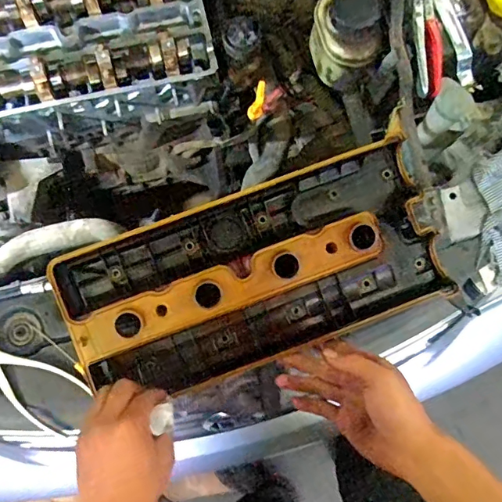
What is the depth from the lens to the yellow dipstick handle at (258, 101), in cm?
66.6
